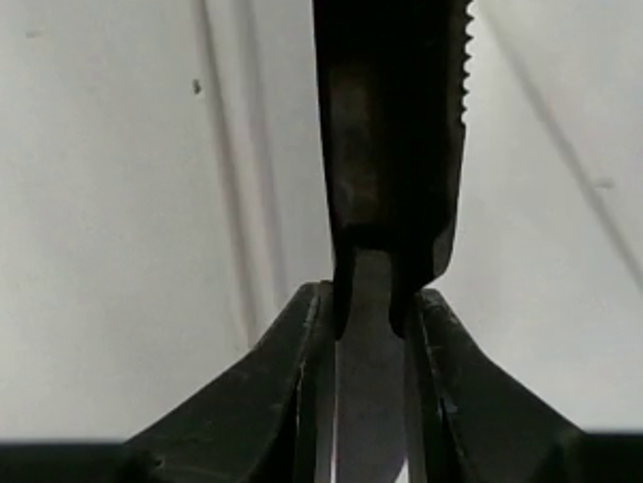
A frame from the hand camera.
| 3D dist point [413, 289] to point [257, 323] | 12 centimetres |
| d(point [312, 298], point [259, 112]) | 8 centimetres |
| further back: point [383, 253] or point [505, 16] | point [505, 16] |
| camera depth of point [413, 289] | 14 centimetres |
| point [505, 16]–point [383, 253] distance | 9 centimetres |
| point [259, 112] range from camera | 20 centimetres |
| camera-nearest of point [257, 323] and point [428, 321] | point [428, 321] |
